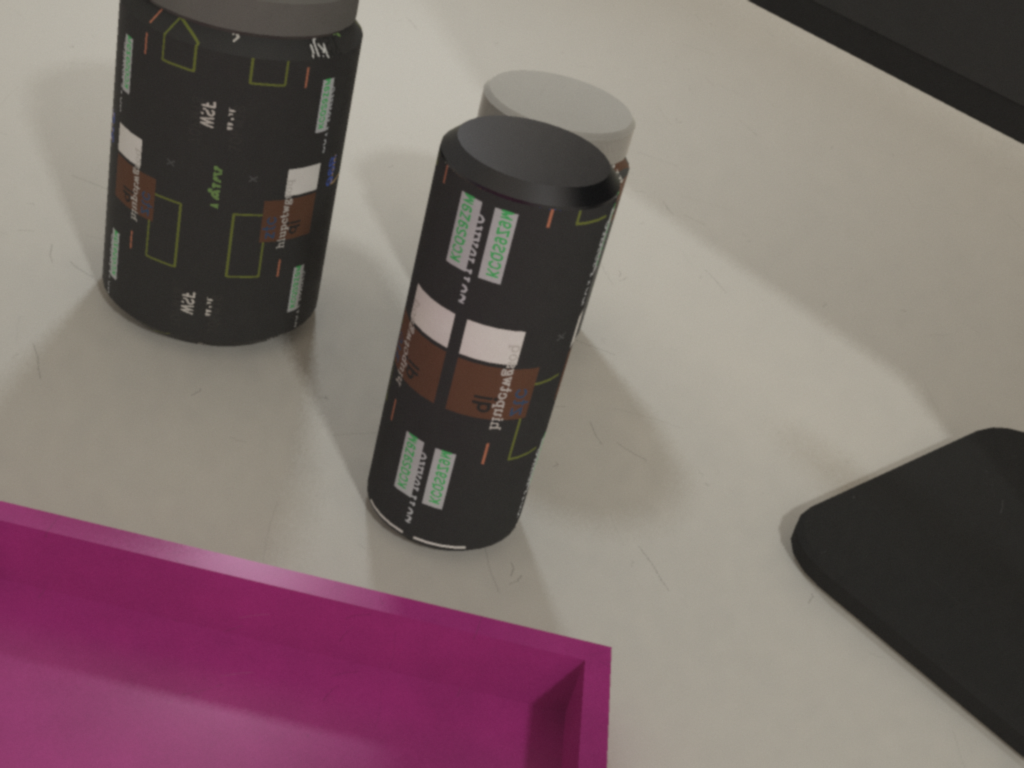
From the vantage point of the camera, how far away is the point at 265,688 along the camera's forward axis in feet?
1.152

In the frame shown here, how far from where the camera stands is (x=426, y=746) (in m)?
0.348

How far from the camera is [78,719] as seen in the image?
32.9 centimetres

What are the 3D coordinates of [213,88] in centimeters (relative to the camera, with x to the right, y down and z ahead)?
(-9.8, -9.7, 42.1)

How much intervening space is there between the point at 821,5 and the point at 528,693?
28.7cm

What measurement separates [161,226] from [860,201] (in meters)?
0.454

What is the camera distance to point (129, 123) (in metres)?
0.442

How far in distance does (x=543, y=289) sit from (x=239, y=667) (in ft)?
0.444

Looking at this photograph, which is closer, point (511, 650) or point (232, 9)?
point (511, 650)

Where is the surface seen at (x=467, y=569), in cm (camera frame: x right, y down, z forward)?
(-1.4, 6.0, 41.4)

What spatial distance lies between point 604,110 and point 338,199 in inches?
6.37

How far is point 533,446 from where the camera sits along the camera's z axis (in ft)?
1.327

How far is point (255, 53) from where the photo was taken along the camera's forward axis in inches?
16.41

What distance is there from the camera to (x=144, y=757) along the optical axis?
1.063 feet

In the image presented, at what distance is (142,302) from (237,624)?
158mm

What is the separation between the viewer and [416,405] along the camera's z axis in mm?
390

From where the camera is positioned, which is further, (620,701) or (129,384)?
(129,384)

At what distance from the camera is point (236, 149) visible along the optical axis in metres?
0.434

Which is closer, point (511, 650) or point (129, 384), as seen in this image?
point (511, 650)

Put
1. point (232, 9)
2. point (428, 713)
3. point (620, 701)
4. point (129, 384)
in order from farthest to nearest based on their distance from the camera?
point (129, 384) > point (232, 9) > point (620, 701) > point (428, 713)

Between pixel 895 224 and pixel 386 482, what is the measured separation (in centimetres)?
44.0

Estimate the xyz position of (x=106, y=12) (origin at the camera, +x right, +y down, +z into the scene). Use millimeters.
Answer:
(-231, -212, 731)

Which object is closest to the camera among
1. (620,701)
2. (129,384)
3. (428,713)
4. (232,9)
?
(428,713)
